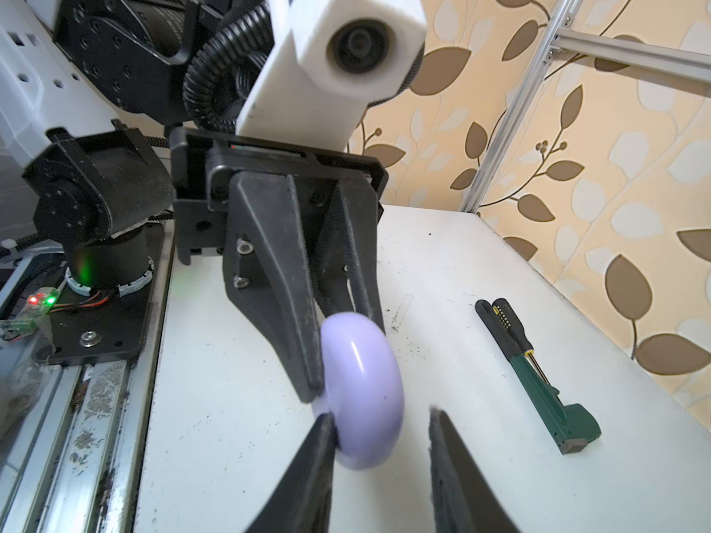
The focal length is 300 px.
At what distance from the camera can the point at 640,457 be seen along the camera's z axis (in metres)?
0.348

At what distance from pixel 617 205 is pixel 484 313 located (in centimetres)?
36.4

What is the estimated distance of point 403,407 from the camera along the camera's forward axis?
9.9 centimetres

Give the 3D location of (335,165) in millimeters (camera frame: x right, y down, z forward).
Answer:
(-10, -51, 163)

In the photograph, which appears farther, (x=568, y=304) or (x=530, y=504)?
(x=568, y=304)

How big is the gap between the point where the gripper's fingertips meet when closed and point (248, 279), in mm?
93

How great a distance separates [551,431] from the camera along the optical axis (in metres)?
0.340

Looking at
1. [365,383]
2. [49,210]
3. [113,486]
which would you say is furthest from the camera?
[49,210]

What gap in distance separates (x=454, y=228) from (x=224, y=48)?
2.189ft

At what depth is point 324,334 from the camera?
0.359 feet

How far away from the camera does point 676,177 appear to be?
1.525 ft

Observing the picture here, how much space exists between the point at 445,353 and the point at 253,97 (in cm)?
36.6

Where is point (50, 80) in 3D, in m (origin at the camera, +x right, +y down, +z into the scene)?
(-0.223, -0.128, 0.236)

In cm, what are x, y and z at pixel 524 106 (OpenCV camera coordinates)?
(42.6, -37.4, 70.9)

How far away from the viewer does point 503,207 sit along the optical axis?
0.780m

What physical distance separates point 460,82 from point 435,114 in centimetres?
8.0

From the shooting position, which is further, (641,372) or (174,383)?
(641,372)

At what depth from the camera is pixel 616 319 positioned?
54.1 cm

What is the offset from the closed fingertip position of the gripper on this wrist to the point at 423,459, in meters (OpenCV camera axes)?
(0.059, 0.125, 0.192)

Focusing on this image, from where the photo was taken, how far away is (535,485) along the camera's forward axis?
0.961ft

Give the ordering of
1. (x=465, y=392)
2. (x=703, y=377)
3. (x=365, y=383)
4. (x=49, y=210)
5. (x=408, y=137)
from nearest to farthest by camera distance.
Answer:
1. (x=365, y=383)
2. (x=49, y=210)
3. (x=465, y=392)
4. (x=703, y=377)
5. (x=408, y=137)

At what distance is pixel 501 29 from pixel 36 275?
2.755 feet

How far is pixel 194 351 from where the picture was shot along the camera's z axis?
318 mm

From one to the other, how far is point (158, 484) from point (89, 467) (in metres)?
0.048

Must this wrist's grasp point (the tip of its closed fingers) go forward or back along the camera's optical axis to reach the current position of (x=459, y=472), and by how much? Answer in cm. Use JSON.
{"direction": "back", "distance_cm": 2.7}

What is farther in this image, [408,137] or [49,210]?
[408,137]

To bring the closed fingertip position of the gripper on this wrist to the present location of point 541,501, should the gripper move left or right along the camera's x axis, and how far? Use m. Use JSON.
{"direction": "right", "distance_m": 0.174}
